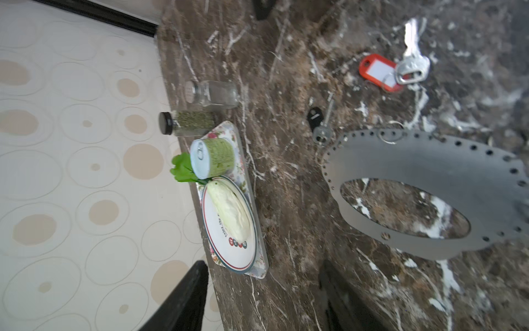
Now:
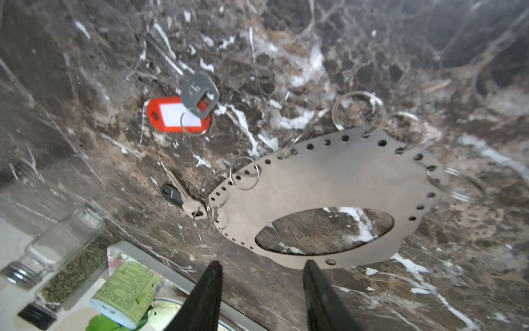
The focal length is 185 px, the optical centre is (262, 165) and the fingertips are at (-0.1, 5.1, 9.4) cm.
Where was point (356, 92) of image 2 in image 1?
[523, 131]
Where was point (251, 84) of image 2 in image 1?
[453, 85]
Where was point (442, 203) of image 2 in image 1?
[519, 243]
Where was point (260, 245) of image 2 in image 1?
[341, 190]
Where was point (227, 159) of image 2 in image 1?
[383, 119]
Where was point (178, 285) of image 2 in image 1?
[244, 180]
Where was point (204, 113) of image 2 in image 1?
[402, 82]
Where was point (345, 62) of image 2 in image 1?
out of view
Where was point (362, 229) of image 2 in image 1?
[436, 226]
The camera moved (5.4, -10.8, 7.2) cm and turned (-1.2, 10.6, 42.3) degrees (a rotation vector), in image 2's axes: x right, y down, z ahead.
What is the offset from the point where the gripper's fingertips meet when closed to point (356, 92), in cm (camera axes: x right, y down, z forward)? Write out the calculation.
Match in image 1: (523, 131)
Lens distortion: small
Corrected for the turn = (523, 131) rotated by (1.2, -10.6, -42.3) degrees = (374, 4)
Disparity in y = 4 - 92 = -88 px
Pixels from centre = 4 - 165 = -161 px
Depth = (focal length × move down - pixels from centre × move ahead) / disparity = (185 × (-10.8) - (-161) × 7.2) / (-88) = (-1998 - (-1159.2)) / (-88) = -838.8 / (-88) = 9.5 cm
Right of the camera ≈ 4.9 cm
Down from the camera ≈ -3.5 cm
Offset = (right, down, depth) - fingertips = (4.9, -3.5, 9.5) - (-0.1, 5.1, 9.4) = (5.0, -8.6, 0.1) cm
If I closed now, would that point be between the fingertips? no
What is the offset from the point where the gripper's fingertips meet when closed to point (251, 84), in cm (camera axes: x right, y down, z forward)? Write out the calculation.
Match in image 1: (453, 85)
Lens distortion: small
Corrected for the turn = (453, 85) rotated by (1.2, -10.6, -42.3) degrees = (309, 4)
Disparity in y = 4 - 84 = -80 px
Pixels from centre = 4 - 165 = -161 px
Depth = (focal length × move down - pixels from centre × move ahead) / disparity = (185 × (-10.8) - (-161) × 7.2) / (-80) = (-1998 - (-1159.2)) / (-80) = -838.8 / (-80) = 10.5 cm
Right of the camera ≈ -0.6 cm
Down from the camera ≈ -4.3 cm
Offset = (right, down, depth) - fingertips = (-0.6, -4.3, 10.5) - (-0.1, 5.1, 9.4) = (-0.5, -9.4, 1.1) cm
If I closed now, would that point be between the fingertips? no
